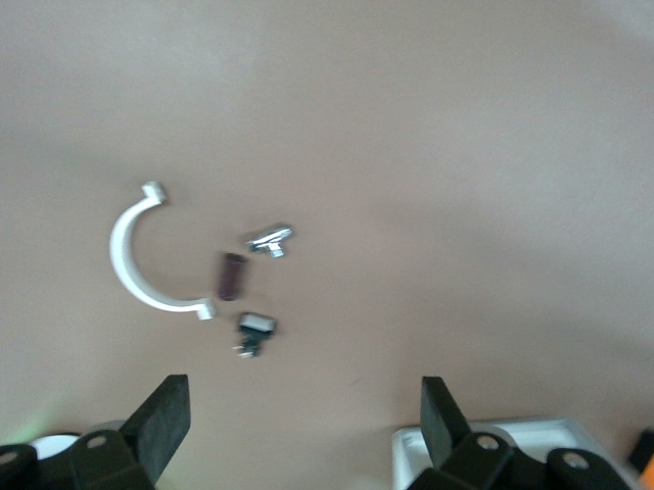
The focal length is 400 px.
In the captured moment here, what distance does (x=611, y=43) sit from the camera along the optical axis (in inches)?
18.79

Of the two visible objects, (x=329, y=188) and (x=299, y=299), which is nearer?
(x=329, y=188)

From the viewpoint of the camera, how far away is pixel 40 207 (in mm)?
525

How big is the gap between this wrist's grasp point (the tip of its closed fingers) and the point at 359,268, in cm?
39.7

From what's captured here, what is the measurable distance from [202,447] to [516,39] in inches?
29.19

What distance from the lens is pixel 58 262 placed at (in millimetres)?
547

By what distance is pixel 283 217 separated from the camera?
0.534 m

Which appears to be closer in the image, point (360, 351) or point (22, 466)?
point (22, 466)

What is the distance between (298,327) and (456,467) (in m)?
0.492

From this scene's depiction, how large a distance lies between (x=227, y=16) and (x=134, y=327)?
0.438m

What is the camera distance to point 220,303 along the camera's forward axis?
56.8 centimetres

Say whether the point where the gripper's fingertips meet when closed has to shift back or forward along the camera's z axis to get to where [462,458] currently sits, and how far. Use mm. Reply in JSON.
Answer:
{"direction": "back", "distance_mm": 62}

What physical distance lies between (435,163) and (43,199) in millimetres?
521

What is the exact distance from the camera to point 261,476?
661 millimetres

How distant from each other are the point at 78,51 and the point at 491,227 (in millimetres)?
568

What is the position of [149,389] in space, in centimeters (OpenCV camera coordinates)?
(-27.9, 21.7, 60.8)

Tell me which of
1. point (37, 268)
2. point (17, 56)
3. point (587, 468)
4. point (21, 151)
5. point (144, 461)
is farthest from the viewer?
point (37, 268)

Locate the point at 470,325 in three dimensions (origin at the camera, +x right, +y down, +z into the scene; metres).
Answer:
(0.209, 0.113, 0.587)

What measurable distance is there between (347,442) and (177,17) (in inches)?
25.63

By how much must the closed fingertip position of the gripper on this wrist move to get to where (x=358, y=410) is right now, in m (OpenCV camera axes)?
(0.055, 0.194, 0.462)

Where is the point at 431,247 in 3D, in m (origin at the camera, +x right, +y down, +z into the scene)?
(0.141, -0.003, 0.550)

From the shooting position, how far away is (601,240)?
55.2 cm

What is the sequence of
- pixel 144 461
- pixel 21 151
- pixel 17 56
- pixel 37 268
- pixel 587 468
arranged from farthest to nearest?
pixel 37 268, pixel 21 151, pixel 17 56, pixel 144 461, pixel 587 468

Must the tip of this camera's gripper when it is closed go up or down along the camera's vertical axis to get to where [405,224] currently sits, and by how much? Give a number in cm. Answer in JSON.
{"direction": "up", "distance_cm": 9.7}

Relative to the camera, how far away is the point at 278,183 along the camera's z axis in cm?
52.1

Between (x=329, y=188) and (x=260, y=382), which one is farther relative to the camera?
(x=260, y=382)

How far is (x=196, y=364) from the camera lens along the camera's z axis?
23.49 inches
